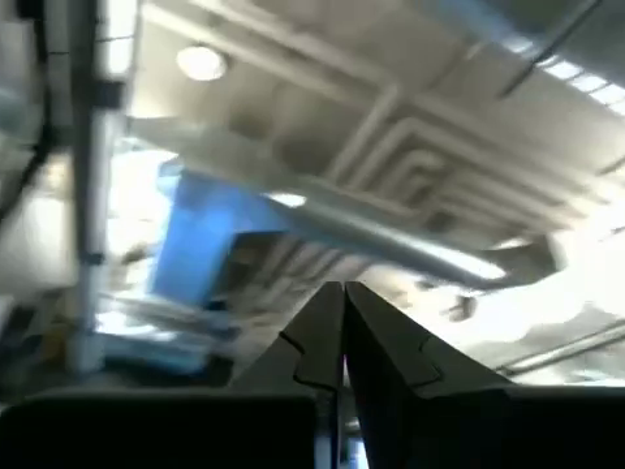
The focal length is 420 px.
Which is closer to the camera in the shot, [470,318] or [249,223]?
[249,223]

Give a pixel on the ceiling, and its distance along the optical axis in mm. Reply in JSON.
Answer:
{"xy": [444, 155], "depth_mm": 2265}

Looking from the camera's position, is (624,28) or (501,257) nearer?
(624,28)

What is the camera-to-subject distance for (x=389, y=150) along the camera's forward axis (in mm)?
2259

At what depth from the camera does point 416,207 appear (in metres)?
2.62

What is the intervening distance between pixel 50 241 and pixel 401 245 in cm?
241.9

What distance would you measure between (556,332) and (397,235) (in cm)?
162.2

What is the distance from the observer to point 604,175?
7.360ft

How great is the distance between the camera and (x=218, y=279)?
3415 mm

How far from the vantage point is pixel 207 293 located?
3.57 metres

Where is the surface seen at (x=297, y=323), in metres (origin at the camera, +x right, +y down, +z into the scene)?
(-0.003, 0.017, 0.080)

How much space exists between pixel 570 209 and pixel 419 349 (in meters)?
2.86

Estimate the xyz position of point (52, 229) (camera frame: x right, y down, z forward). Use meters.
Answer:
(-1.773, -0.031, 2.879)

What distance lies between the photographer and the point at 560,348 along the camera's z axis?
3.32 m

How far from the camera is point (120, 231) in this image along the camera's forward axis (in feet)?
9.78

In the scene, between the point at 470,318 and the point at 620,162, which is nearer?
the point at 620,162

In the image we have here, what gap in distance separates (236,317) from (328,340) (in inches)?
155.36

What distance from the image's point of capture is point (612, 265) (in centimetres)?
274.9
